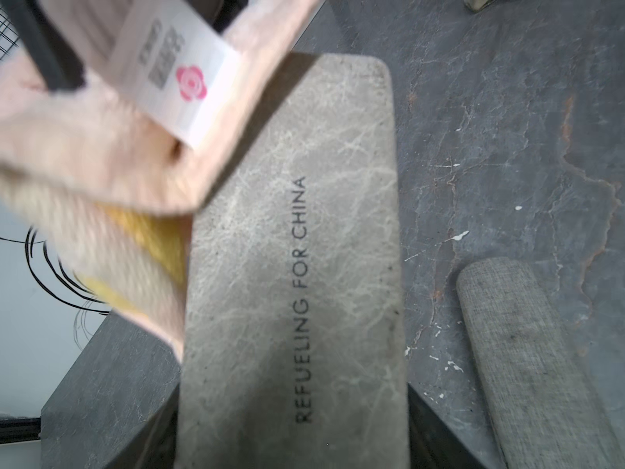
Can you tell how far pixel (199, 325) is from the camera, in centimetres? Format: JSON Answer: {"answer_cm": 7.3}
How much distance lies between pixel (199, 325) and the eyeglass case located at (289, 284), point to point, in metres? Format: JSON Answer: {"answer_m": 0.028}
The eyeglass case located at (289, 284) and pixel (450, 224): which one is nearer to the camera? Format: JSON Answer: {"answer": "eyeglass case located at (289, 284)"}
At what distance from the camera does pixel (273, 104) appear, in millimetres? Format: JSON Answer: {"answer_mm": 89}
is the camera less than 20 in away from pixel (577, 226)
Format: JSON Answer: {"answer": true}
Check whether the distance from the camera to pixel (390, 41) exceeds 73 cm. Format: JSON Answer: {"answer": false}
